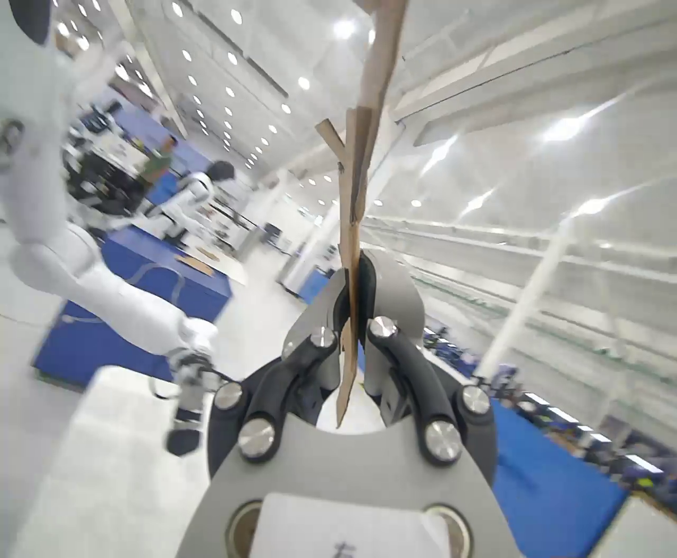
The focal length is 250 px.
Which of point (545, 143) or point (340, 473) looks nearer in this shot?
point (340, 473)

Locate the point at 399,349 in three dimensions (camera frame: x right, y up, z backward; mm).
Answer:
(16, -26, -81)

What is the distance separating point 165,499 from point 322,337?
2.197 feet

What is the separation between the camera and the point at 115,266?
3.568ft

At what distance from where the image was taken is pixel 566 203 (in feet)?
12.315

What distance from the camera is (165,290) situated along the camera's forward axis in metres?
1.195

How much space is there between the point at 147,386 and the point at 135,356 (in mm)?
778

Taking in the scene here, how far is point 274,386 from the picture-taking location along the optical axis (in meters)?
0.070

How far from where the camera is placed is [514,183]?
4011 millimetres

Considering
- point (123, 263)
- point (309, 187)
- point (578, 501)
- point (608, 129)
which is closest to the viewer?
point (123, 263)

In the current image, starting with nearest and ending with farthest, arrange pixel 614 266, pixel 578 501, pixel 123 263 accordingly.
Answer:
1. pixel 123 263
2. pixel 578 501
3. pixel 614 266

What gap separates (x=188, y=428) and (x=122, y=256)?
1.089m

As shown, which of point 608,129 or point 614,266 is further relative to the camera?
point 614,266

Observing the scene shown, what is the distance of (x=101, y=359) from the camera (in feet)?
3.786

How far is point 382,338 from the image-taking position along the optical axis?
0.276ft

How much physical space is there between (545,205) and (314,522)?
5.110 meters

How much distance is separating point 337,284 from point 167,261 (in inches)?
60.13

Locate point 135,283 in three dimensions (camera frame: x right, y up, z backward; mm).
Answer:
(-1016, -85, -1133)

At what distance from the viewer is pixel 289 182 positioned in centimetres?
700.2

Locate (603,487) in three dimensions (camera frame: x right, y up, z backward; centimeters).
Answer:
(204.3, -181.1, -180.7)

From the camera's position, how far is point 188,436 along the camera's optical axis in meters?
0.403

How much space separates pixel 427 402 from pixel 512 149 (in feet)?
15.151

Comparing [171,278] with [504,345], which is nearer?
[171,278]
